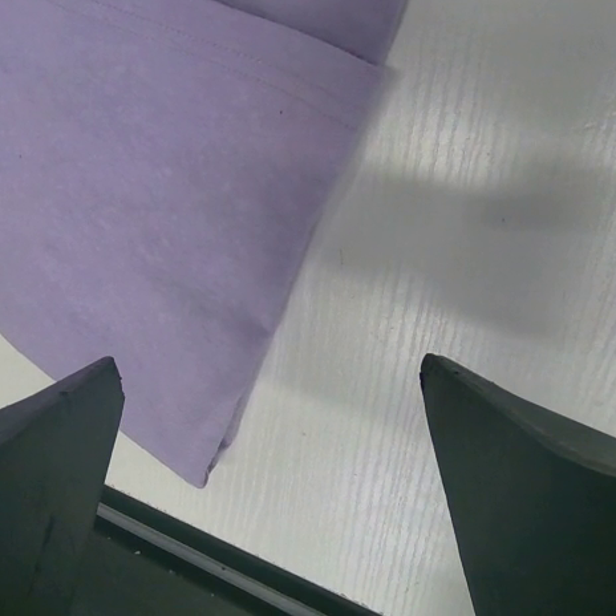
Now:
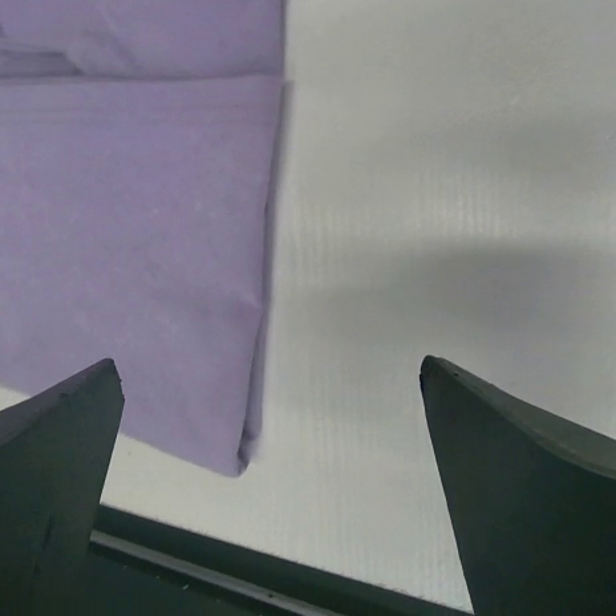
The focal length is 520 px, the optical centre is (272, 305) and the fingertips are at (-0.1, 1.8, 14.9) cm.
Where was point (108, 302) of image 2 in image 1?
[83, 258]
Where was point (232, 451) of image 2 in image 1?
[203, 466]
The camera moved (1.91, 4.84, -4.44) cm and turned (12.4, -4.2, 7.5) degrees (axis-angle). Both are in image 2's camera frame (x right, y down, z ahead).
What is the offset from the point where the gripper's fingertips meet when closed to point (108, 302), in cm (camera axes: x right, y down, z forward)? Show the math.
Match in image 1: (83, 258)
Lens distortion: small
Corrected for the turn = (83, 258) rotated by (-12.4, 4.2, -7.5) degrees = (127, 393)
Parallax in y = 393 - 302 = 91 px
Pixels from centre = 393 - 305 = 88 px
Depth = (focal length * move down - pixels from centre * move ahead) / parallax = (520 * 4.84 - 88 * (-4.44)) / 91 = (2516.8 - (-390.72)) / 91 = 2907.52 / 91 = 32.0 cm
Right of the camera = (x - centre x) * depth / focal length = (108 - 272) * 32.0 / 520 = -10.1 cm
Down from the camera = (y - centre y) * depth / focal length = (302 - 305) * 32.0 / 520 = -0.2 cm
From the fingertips = (right, down, depth) - fingertips = (-10.1, -0.2, 32.0) - (-0.1, 1.8, 14.9) = (-10.0, -2.0, 17.1) cm
Would closing now pinch that exact spot? no
